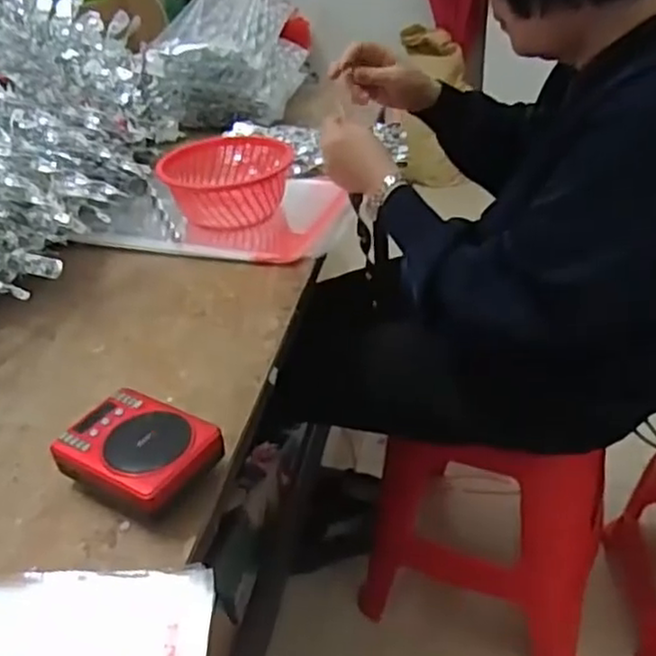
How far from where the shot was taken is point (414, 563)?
3.817 feet

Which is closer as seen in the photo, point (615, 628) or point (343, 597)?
point (615, 628)

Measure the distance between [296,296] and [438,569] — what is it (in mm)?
589

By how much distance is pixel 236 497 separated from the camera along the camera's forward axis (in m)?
1.29

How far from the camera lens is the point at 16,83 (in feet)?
3.09

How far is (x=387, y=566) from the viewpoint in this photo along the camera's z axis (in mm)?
1199

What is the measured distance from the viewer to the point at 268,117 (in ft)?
4.30

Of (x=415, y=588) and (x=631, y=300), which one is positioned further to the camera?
(x=415, y=588)

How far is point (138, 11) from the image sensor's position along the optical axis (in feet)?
6.21

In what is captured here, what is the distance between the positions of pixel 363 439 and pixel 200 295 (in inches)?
34.33

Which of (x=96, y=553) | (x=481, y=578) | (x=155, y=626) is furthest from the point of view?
(x=481, y=578)

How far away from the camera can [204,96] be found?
1.31 meters

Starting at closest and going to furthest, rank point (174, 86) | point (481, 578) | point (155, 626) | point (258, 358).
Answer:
point (155, 626) → point (258, 358) → point (481, 578) → point (174, 86)

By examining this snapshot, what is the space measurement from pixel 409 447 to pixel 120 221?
597 millimetres

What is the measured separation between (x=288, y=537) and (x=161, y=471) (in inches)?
26.03

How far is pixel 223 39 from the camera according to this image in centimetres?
125.6

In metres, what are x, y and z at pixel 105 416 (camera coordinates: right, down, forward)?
(-0.189, 0.075, 0.581)

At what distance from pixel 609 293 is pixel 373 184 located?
11.88 inches

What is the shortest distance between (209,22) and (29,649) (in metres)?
1.20

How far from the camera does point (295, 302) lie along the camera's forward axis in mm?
803

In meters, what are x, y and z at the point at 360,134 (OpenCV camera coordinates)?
(0.039, -0.232, 0.839)

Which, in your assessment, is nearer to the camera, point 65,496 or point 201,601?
point 201,601

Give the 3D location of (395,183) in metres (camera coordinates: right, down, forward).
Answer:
(0.080, -0.172, 0.832)
